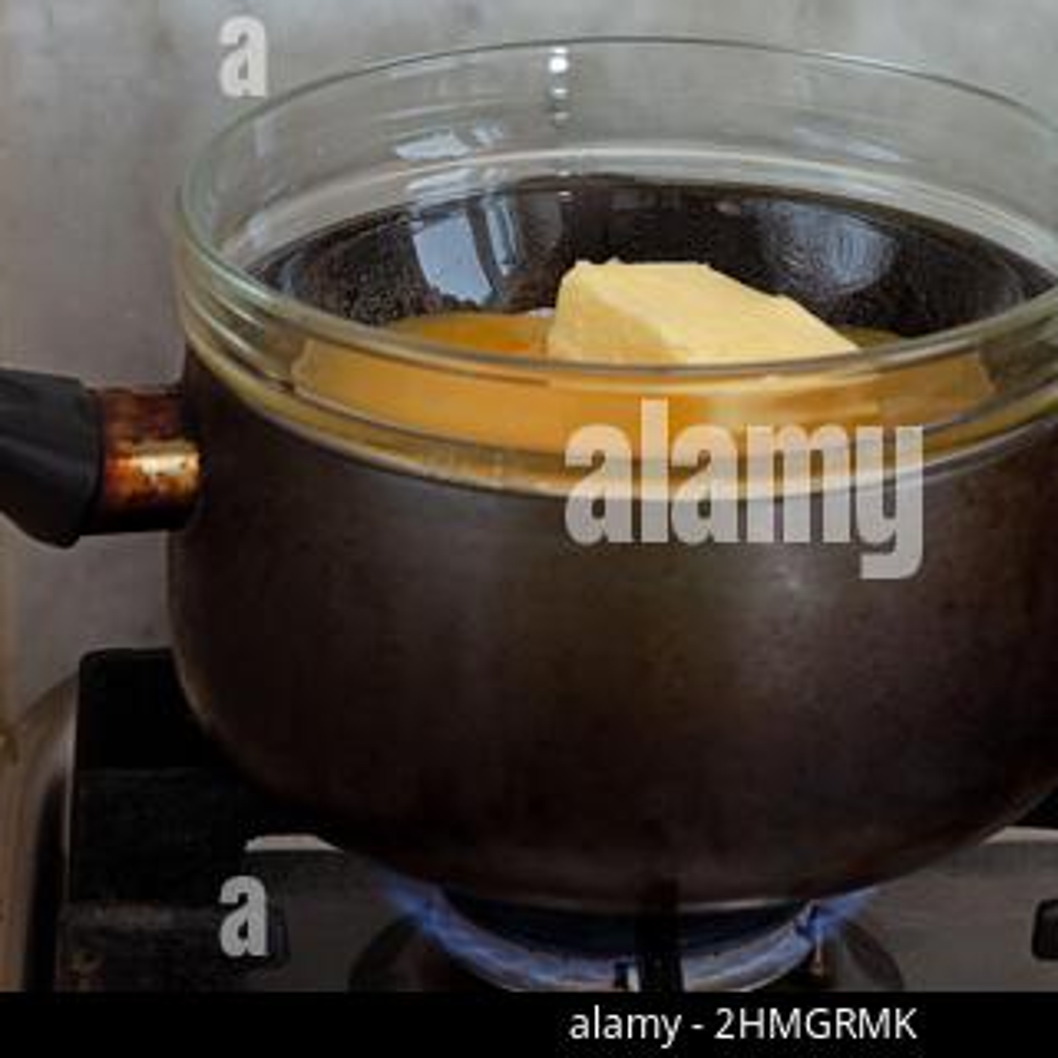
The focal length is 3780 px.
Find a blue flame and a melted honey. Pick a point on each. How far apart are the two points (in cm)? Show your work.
Blue flame: pixel (623, 967), depth ≈ 79.2 cm
Melted honey: pixel (606, 405), depth ≈ 71.9 cm
Offset across the image ≈ 11.5 cm
Depth offset = 79.2 − 71.9 = 7.3 cm
Straight-line distance = √(offset across the image² + depth offset²) = √(11.5² + 7.3²) = 13.6 cm
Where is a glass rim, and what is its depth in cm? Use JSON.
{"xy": [593, 368], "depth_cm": 71.7}
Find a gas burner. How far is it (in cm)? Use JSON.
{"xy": [616, 943], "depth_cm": 79.3}
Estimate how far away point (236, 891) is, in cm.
83.2
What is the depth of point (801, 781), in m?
0.732
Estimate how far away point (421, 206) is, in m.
0.851
